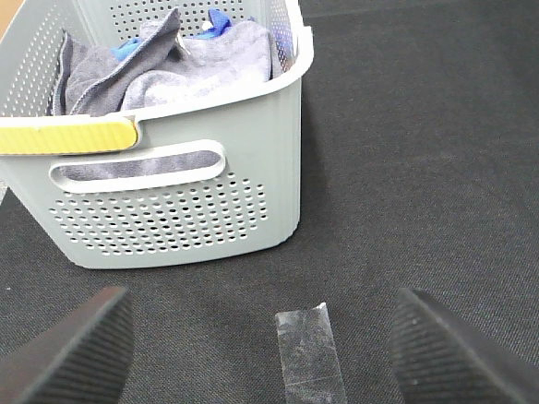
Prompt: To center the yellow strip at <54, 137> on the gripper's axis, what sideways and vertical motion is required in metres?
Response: left: 0.128 / up: 0.008

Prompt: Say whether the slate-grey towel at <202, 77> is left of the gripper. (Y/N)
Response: Y

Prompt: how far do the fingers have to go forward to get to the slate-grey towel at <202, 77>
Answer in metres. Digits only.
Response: 0.388

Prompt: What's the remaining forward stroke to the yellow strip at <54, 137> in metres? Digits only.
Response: 0.182

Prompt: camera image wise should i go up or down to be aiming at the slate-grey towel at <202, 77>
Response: up

